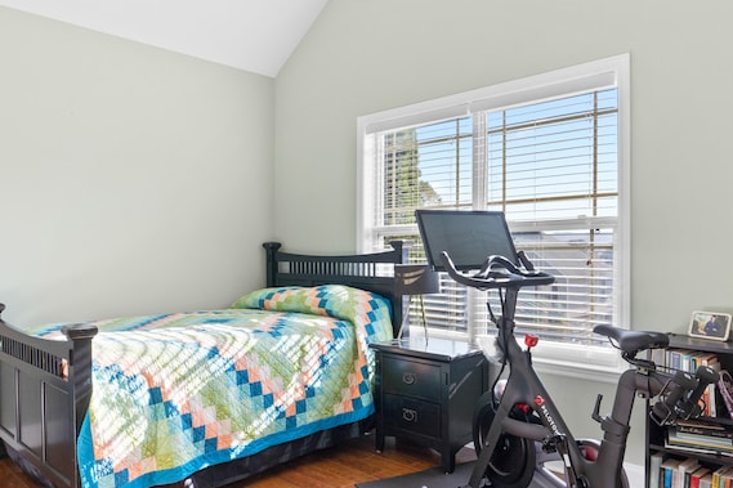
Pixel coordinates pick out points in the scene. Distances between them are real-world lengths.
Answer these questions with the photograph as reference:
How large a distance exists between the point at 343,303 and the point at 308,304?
274 mm

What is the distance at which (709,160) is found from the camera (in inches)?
94.0

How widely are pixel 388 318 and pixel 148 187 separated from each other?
1753mm

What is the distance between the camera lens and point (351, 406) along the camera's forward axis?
121 inches

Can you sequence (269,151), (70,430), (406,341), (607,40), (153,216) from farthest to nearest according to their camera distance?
1. (269,151)
2. (153,216)
3. (406,341)
4. (607,40)
5. (70,430)

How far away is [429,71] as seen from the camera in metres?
3.40

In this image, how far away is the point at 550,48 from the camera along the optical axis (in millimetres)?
2868

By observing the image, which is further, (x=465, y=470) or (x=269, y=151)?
(x=269, y=151)

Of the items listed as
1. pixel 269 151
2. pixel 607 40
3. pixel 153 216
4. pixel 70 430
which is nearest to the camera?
pixel 70 430

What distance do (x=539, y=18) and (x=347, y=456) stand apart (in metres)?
2.48

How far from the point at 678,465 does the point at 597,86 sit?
1685 millimetres

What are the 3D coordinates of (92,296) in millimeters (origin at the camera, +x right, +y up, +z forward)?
(-1639, -316, 3447)

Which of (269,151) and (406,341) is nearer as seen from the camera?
(406,341)

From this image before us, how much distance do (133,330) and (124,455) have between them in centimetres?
85

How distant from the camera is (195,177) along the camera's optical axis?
155 inches

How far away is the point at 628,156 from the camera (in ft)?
8.56

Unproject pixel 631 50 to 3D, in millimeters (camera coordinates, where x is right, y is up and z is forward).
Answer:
(1202, 875, 2600)

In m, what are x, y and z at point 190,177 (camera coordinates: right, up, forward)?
(-1.20, 0.45, 3.91)

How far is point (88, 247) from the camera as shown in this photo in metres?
3.43

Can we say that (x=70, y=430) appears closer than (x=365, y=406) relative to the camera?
Yes

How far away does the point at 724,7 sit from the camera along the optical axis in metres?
2.34

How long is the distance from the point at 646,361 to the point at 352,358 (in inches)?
61.7

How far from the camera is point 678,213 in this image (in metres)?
2.47
